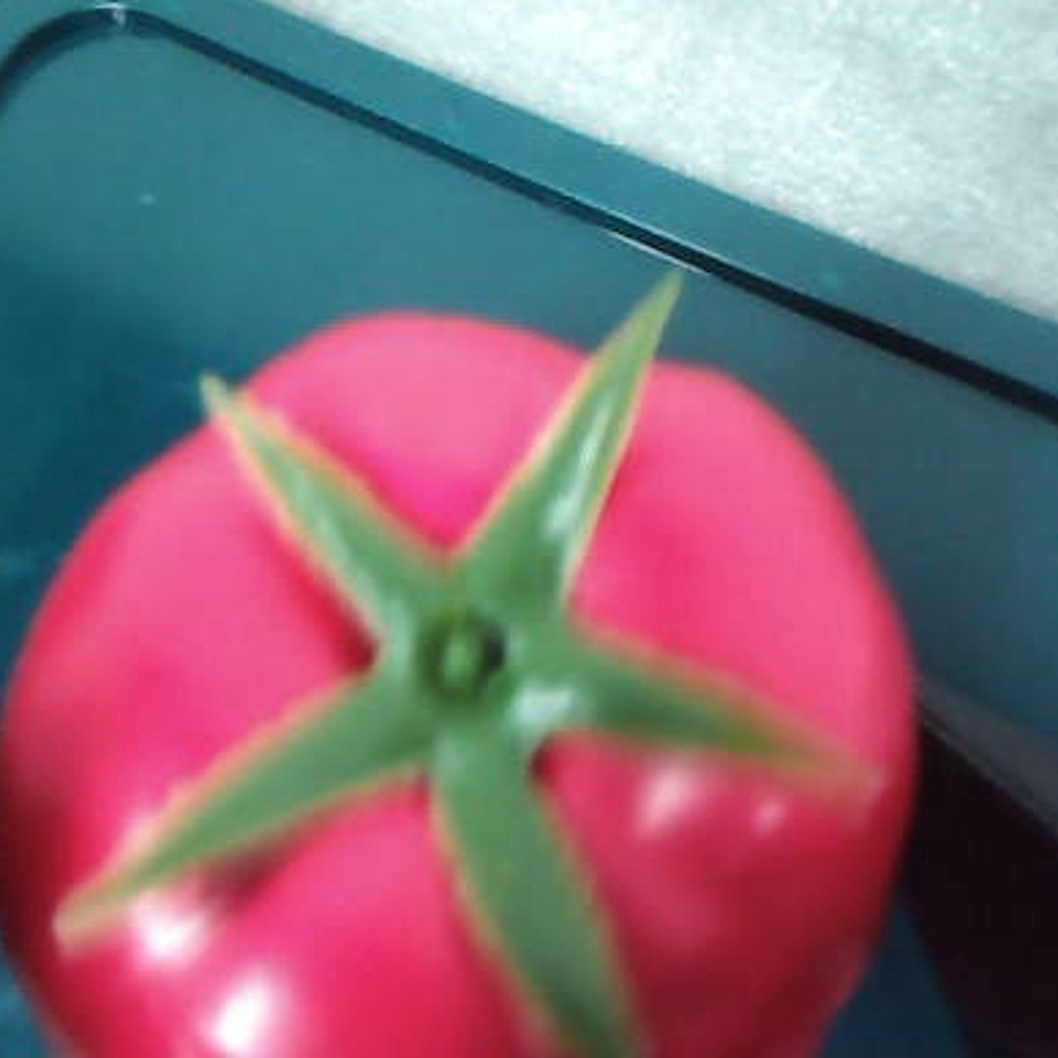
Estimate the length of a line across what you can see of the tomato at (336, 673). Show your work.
Actual size ≈ 6.8 cm
Edge pixels: (17, 673), (912, 673)
Size in the image = 912 - 17 = 895 px
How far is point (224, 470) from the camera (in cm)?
9.9
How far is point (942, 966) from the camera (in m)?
0.106
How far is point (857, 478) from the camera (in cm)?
15.4
